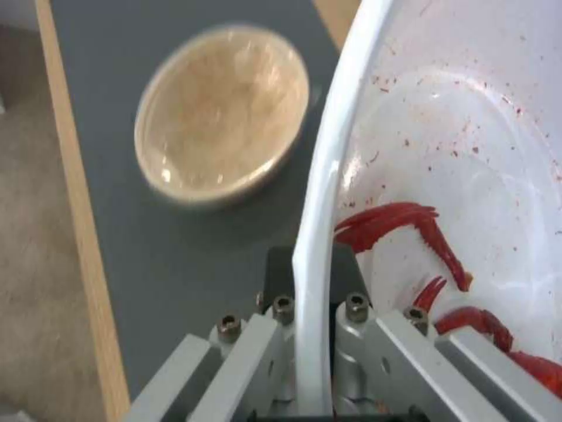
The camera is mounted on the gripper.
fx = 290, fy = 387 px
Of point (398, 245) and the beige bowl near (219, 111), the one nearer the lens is point (398, 245).
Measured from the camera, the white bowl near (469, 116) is 0.16 m away.
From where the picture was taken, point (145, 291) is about 0.29 m away.
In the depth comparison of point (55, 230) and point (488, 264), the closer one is point (488, 264).
